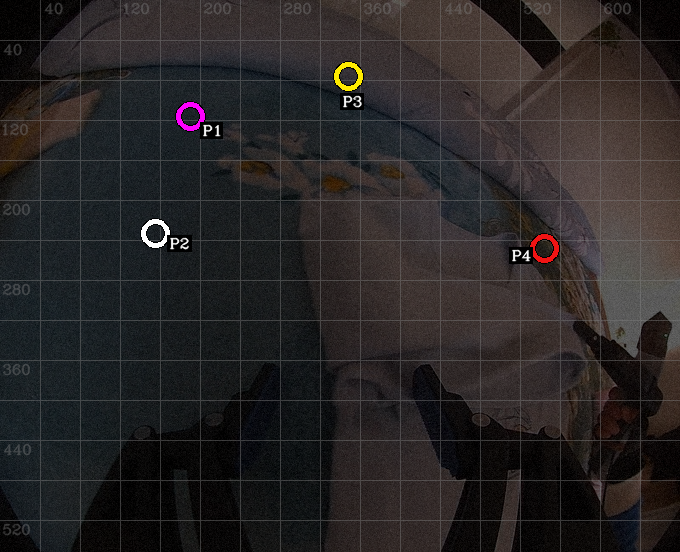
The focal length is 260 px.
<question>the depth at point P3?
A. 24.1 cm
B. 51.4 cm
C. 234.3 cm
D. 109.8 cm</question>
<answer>A</answer>
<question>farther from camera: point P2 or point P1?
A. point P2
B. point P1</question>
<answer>B</answer>
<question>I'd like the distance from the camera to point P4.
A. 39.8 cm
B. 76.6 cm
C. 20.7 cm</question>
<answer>A</answer>
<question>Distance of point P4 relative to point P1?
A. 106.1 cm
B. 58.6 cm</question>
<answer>B</answer>
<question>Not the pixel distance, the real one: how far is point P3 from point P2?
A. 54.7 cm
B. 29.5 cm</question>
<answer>B</answer>
